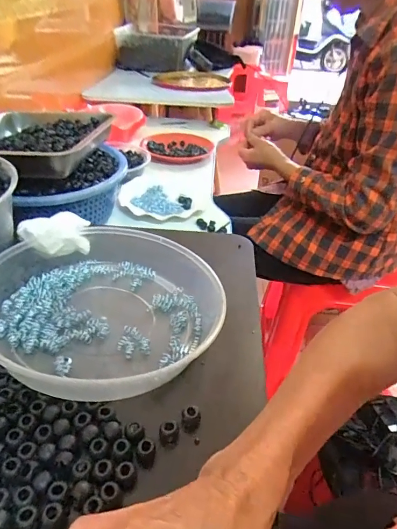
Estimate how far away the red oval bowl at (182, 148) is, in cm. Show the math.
Edge pixels: (141, 145), (214, 145)
Real span ≈ 20.1 cm
Span in the image = 214 - 141 = 73 px
Focal length ≈ 400 px
Depth = focal length * real span / span in the image = 400 * 20.1 / 73 = 110.1 cm
